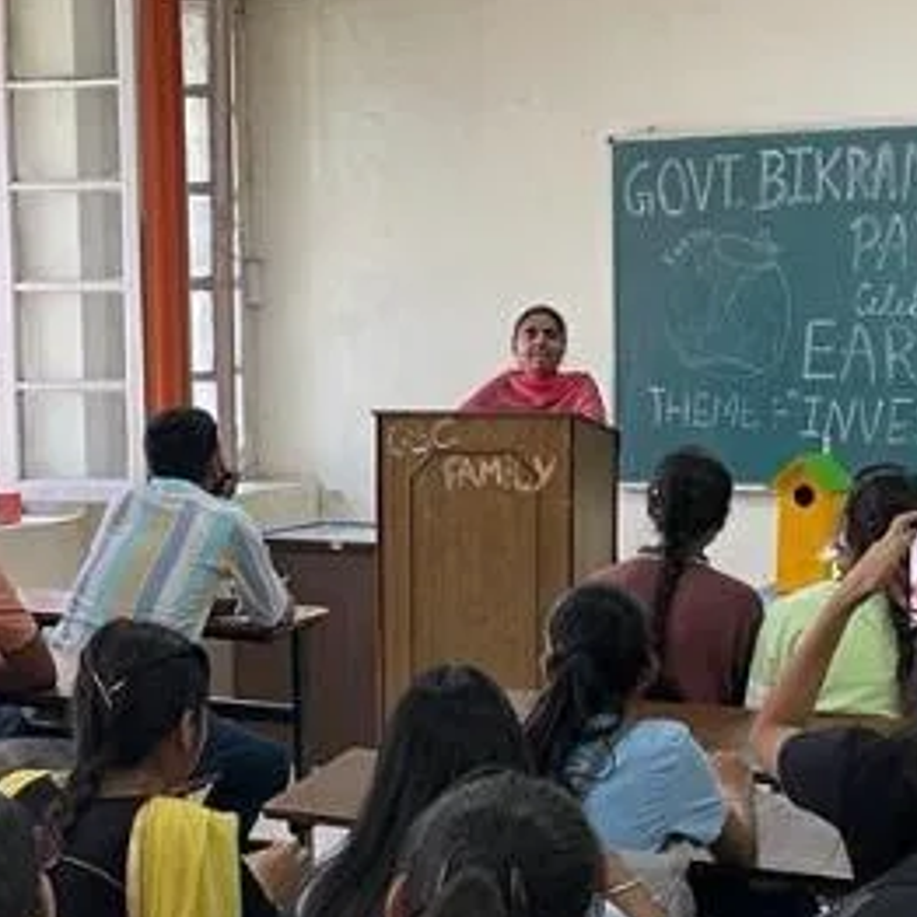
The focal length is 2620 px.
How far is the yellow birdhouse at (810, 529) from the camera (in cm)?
628.5
